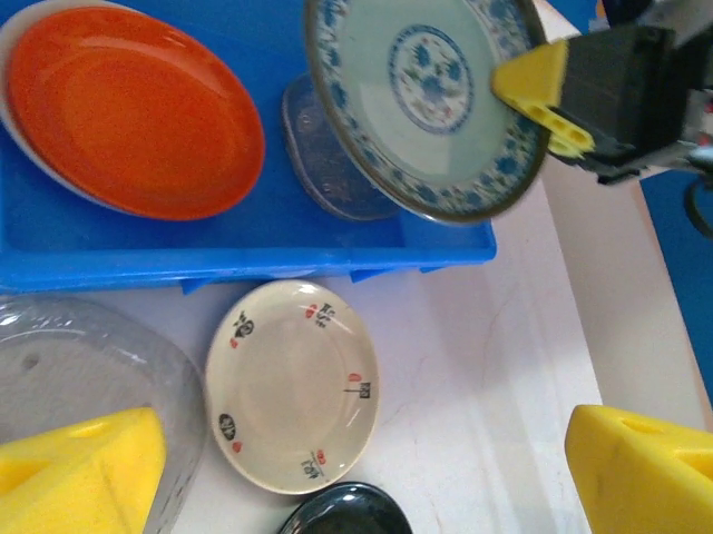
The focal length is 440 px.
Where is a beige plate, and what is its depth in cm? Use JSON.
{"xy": [293, 369], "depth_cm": 33.7}
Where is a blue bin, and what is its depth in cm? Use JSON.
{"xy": [62, 241], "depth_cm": 25.4}
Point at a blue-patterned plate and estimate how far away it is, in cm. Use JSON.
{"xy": [402, 69], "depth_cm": 21.8}
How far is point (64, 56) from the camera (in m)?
0.263
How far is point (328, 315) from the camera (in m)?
0.367
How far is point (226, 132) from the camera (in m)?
0.326
